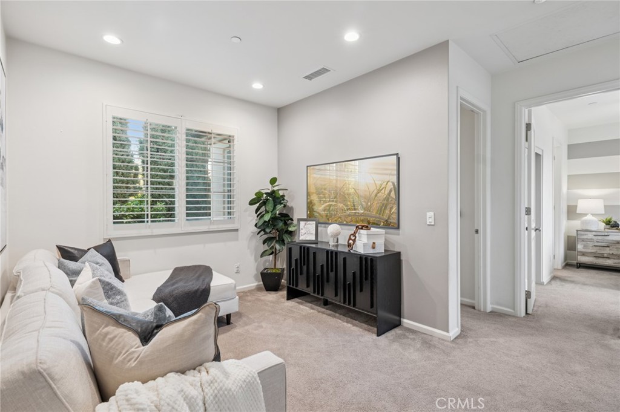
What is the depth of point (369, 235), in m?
3.067
